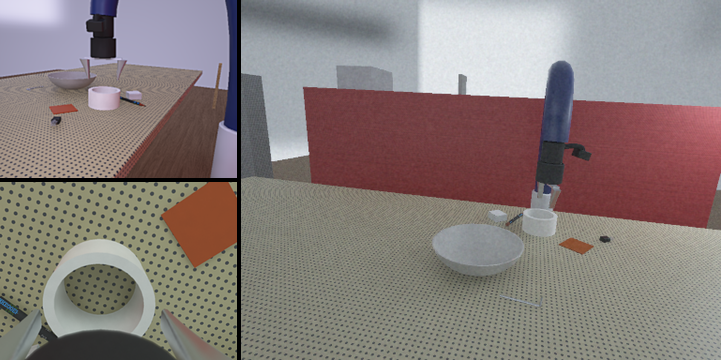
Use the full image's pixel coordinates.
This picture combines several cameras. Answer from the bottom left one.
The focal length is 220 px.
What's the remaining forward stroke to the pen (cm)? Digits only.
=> 7.5
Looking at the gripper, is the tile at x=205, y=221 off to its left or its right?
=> right
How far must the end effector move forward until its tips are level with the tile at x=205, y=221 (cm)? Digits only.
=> 7.7
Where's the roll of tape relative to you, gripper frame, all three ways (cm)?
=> left: 2.0, then down: 4.2, then forward: 6.5
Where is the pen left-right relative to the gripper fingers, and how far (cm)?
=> left: 9.0
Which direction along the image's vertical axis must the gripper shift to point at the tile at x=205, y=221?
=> up
